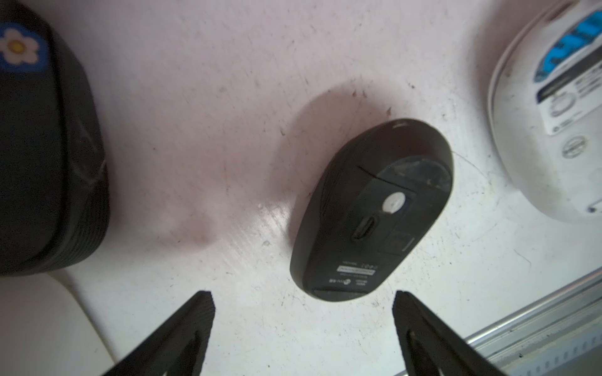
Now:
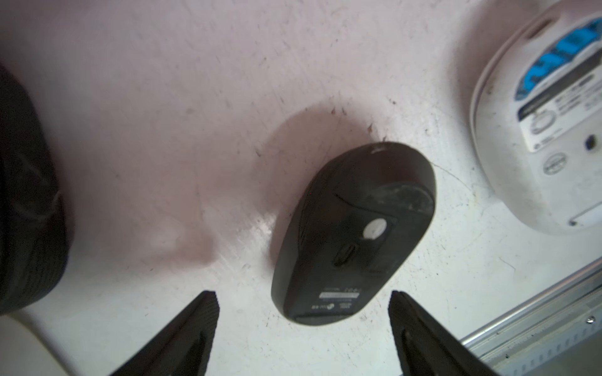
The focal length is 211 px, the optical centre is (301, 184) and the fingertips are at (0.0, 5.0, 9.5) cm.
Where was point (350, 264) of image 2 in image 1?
[368, 238]
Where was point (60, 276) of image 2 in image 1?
[101, 239]
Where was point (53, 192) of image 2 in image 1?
[101, 160]
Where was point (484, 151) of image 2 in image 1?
[501, 136]
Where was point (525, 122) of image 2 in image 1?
[544, 104]
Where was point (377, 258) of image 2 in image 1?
[394, 234]
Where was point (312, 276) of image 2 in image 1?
[332, 248]
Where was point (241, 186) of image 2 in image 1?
[265, 164]
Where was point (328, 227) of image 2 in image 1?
[349, 199]
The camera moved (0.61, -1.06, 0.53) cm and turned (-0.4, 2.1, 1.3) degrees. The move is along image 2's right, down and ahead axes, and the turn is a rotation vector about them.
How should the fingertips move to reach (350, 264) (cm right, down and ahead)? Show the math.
Match in image 1: (368, 238)
Lens distortion: small
With the camera's turn undone = (368, 238) rotated by (0.4, -2.1, -1.3) degrees = (361, 234)
Parallax in y = 234 - 264 = -30 px
Pixels from centre = 234 - 184 = 50 px
Depth = (focal length · move down - pixels from centre · move ahead) / parallax = (211 · (-1.06) - 50 · 0.53) / (-30) = (-223.66 - 26.5) / (-30) = -250.16 / (-30) = 8.3 cm
Right of the camera ≈ 1.9 cm
Down from the camera ≈ 2.9 cm
Offset = (right, down, depth) - fingertips = (1.9, 2.9, 8.3) - (0.0, 5.0, 9.5) = (1.9, -2.1, -1.2) cm
Between the fingers? no
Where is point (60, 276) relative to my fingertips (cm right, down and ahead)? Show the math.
Match in image 1: (101, 239)
Lens distortion: small
With the camera's turn undone = (101, 239) rotated by (0.4, -2.1, -1.3) degrees = (88, 244)
Parallax in y = 244 - 276 = -32 px
Pixels from centre = 244 - 184 = 60 px
Depth = (focal length · move down - pixels from centre · move ahead) / parallax = (211 · (-1.06) - 60 · 0.53) / (-32) = (-223.66 - 31.8) / (-32) = -255.46 / (-32) = 8.0 cm
Right of the camera ≈ -9.2 cm
Down from the camera ≈ 3.3 cm
Offset = (right, down, depth) - fingertips = (-9.2, 3.3, 8.0) - (0.0, 5.0, 9.5) = (-9.2, -1.7, -1.5) cm
Between the fingers? no
